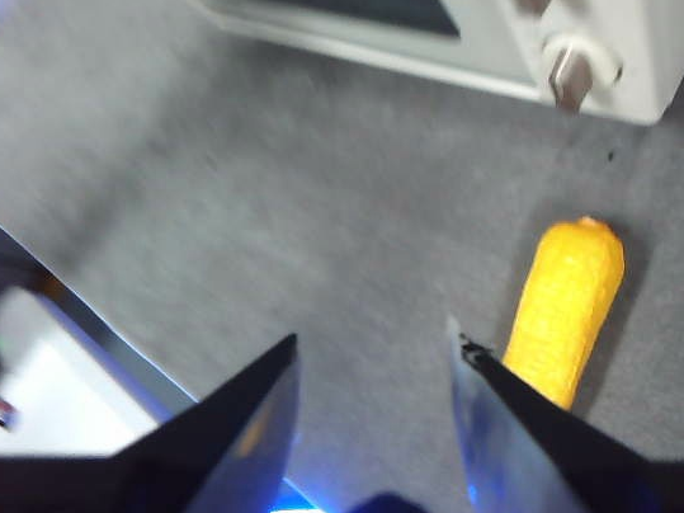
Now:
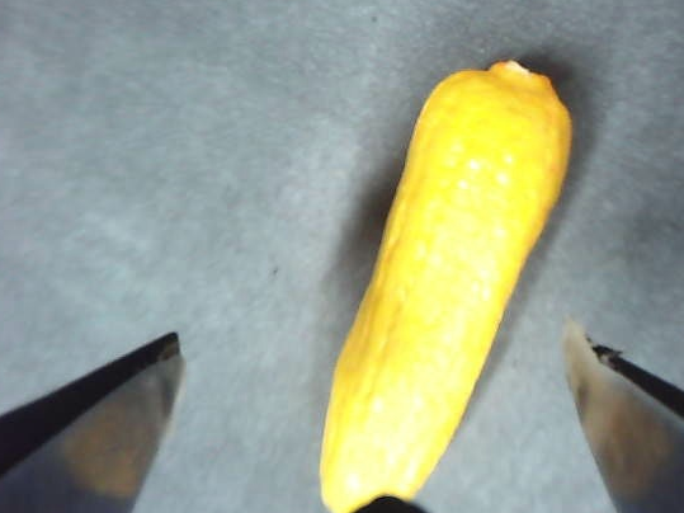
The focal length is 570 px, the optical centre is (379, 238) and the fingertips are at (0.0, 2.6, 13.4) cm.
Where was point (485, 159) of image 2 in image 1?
[570, 257]
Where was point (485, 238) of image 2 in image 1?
[571, 294]
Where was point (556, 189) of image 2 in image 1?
[613, 276]
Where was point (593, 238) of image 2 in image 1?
[652, 318]
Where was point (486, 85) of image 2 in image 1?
[571, 226]
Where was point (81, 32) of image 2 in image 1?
[374, 220]
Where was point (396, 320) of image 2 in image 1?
[525, 336]
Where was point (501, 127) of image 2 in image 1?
[578, 244]
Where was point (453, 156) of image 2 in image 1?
[554, 257]
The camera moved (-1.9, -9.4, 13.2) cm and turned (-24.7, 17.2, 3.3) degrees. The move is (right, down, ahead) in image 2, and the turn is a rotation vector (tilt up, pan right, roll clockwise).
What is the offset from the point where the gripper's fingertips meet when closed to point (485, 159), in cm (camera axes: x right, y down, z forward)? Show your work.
Match in image 1: (570, 257)
Lens distortion: small
Corrected for the turn = (570, 257) rotated by (24.7, -17.2, -3.3) degrees = (391, -4)
Shift in y = -4 - 159 = -163 px
Pixels from centre = -4 - 238 = -242 px
Depth = (focal length * move down - pixels from centre * move ahead) / shift = (570 * (-9.4) - (-242) * 13.2) / (-163) = (-5358 - (-3194.4)) / (-163) = -2163.6 / (-163) = 13.3 cm
Right of the camera = (x - centre x) * depth / focal length = (485 - 379) * 13.3 / 570 = 2.5 cm
Down from the camera = (y - centre y) * depth / focal length = (159 - 238) * 13.3 / 570 = -1.8 cm
From the fingertips = (right, down, depth) - fingertips = (2.5, -1.8, 13.3) - (0.0, 2.6, 13.4) = (2.5, -4.4, -0.1) cm
If I closed now, would that point be between the fingertips? no
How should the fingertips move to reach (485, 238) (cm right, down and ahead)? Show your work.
Match in image 1: (571, 294)
Lens distortion: small
Corrected for the turn = (571, 294) rotated by (24.7, -17.2, -3.3) degrees = (392, 36)
Shift in y = 36 - 238 = -202 px
Pixels from centre = 36 - 238 = -202 px
Depth = (focal length * move down - pixels from centre * move ahead) / shift = (570 * (-9.4) - (-202) * 13.2) / (-202) = (-5358 - (-2666.4)) / (-202) = -2691.6 / (-202) = 13.3 cm
Right of the camera = (x - centre x) * depth / focal length = (485 - 379) * 13.3 / 570 = 2.5 cm
Down from the camera = (y - centre y) * depth / focal length = (238 - 238) * 13.3 / 570 = 0.0 cm
From the fingertips = (right, down, depth) - fingertips = (2.5, 0.0, 13.3) - (0.0, 2.6, 13.4) = (2.5, -2.6, -0.1) cm
If I closed now, would that point be between the fingertips? no
